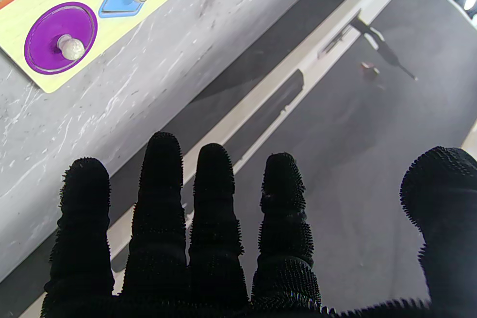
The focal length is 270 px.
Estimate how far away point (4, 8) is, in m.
0.12
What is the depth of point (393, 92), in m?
0.71
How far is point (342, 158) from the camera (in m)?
0.62
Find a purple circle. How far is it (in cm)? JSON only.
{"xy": [61, 39], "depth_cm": 15.4}
